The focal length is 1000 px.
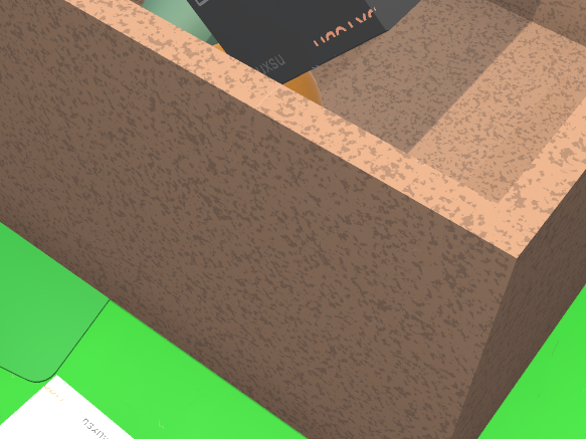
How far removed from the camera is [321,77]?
0.537 m

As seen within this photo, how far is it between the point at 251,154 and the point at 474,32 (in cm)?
30.0

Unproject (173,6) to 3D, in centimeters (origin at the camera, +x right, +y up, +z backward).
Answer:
(-5.9, 10.4, -48.9)

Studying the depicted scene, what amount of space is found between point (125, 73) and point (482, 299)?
13.2 cm

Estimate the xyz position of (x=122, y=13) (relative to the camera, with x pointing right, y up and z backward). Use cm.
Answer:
(-5.3, 6.4, -30.9)

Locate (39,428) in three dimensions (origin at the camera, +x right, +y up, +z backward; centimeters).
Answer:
(-9.5, -7.8, -37.4)

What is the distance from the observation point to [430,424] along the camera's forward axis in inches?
13.31

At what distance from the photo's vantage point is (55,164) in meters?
0.392

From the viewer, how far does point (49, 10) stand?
1.055ft

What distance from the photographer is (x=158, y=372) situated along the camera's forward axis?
42.6 centimetres

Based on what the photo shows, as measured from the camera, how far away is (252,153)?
0.301 meters

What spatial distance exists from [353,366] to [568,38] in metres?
0.299

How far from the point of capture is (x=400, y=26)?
0.566 meters

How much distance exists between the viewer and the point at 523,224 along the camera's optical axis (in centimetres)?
26.3

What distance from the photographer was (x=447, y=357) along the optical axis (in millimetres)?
305
